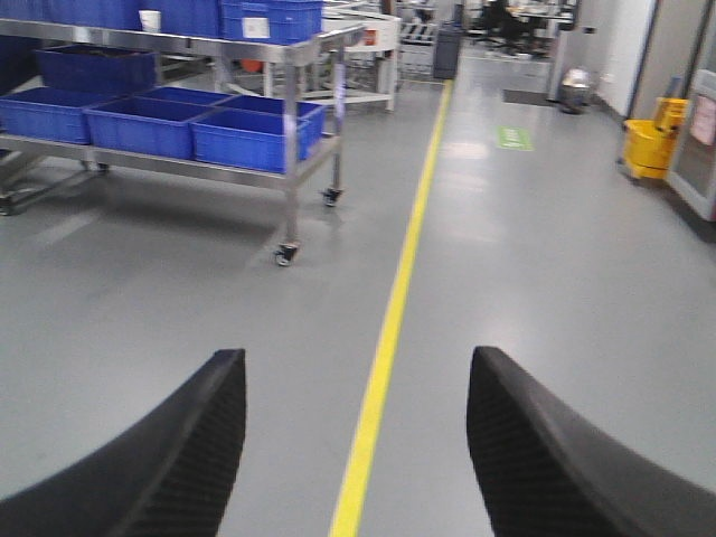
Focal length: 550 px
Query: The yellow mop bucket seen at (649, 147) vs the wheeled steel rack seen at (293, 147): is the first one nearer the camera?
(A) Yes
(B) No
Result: B
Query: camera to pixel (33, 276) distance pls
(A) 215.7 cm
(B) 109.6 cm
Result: A
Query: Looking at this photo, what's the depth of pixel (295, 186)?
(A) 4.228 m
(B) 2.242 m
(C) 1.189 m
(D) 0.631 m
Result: B
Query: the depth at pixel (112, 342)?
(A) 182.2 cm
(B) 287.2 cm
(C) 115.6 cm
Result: A
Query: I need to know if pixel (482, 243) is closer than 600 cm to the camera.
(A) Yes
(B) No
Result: A
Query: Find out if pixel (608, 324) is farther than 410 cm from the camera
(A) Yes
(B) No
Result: B
